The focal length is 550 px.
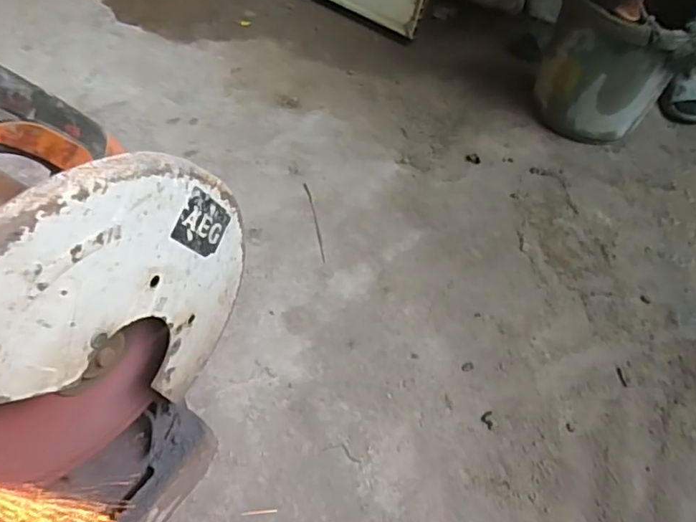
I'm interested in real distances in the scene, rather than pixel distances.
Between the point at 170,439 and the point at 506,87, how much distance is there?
1137 mm

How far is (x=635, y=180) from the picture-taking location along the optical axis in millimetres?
1247

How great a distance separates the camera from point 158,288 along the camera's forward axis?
18.96 inches

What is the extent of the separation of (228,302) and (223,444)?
29.2 cm

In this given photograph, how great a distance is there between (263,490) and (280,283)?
35.3 centimetres

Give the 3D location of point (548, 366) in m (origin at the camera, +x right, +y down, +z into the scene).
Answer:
(0.342, 0.178, 0.939)

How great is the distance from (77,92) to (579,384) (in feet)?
4.132

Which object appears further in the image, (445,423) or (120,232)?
(445,423)

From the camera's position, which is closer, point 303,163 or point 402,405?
point 402,405

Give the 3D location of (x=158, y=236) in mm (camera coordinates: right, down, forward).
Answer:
(-156, -21, 458)

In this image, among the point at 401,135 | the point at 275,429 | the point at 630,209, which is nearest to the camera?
the point at 275,429

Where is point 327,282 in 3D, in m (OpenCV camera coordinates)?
(-0.038, 0.039, 1.019)

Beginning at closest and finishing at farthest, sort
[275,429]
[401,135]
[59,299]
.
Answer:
[59,299]
[275,429]
[401,135]

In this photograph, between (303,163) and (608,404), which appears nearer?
(608,404)

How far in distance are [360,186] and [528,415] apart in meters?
0.564

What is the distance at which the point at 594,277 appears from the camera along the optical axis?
41.87 inches

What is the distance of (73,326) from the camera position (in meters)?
0.413

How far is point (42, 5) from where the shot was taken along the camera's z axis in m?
1.558

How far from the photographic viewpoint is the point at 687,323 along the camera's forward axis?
102.0 centimetres

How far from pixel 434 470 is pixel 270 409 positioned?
10.27 inches

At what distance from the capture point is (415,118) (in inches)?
52.13

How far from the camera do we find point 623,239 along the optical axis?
1131 mm

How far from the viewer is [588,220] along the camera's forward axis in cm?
116.2
